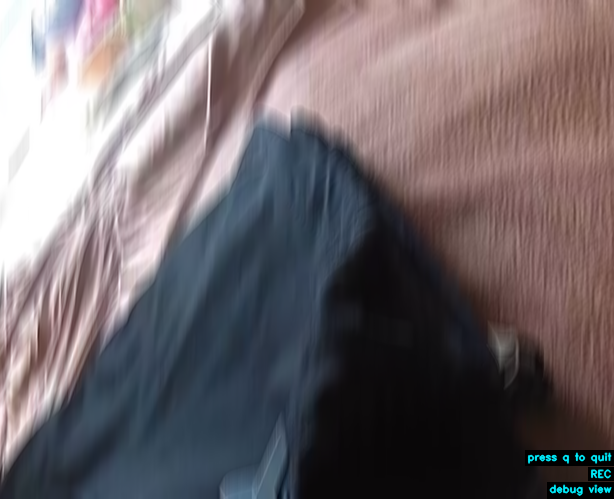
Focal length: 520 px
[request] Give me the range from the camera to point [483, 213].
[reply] It's 15.7 cm away.
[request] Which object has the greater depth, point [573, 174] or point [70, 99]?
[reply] Point [70, 99], by depth.
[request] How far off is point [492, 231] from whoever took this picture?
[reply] Close to 15.2 cm.
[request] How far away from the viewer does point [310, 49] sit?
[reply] Approximately 35.9 cm.
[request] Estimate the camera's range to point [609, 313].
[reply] The depth is 11.3 cm.
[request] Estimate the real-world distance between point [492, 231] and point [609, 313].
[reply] Roughly 4.7 cm in a straight line.
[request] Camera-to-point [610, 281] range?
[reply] I'd say 11.6 cm.
